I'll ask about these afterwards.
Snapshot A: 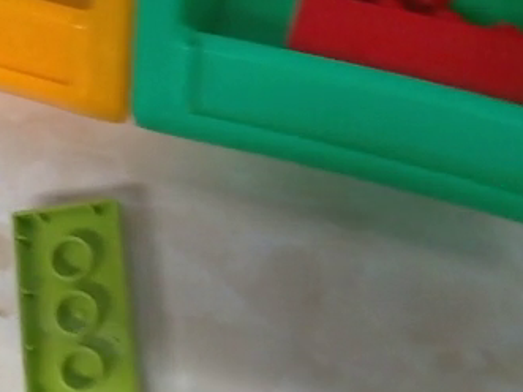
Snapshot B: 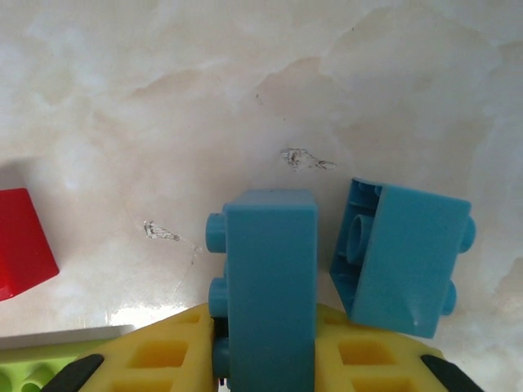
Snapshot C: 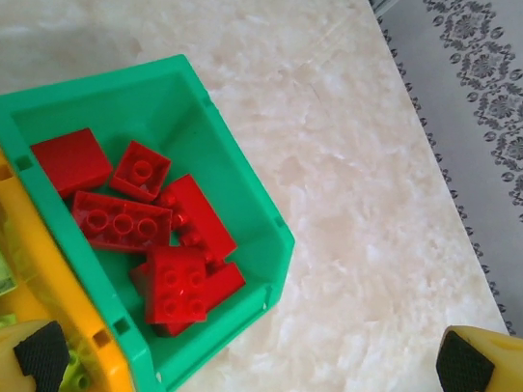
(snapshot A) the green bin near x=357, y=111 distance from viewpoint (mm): 157
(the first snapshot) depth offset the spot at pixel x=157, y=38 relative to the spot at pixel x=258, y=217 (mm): -42
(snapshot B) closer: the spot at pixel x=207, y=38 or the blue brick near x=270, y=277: blue brick near x=270, y=277
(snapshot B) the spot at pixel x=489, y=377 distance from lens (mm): 103
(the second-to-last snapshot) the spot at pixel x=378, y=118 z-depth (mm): 96
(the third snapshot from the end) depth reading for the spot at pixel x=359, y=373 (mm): 181
